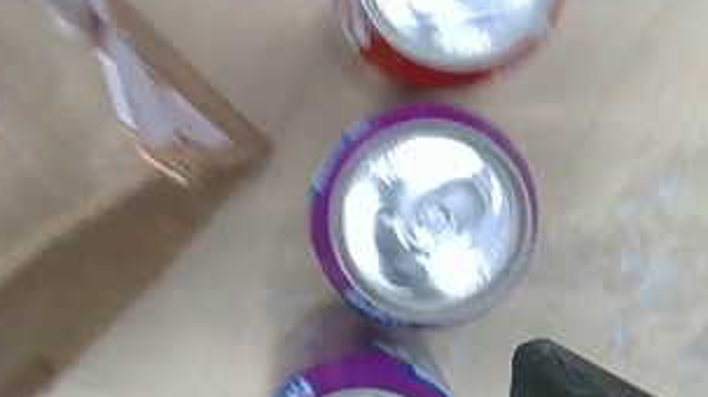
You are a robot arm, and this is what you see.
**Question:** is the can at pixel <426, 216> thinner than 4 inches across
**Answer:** yes

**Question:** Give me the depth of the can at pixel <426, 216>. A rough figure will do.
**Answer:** 10 inches

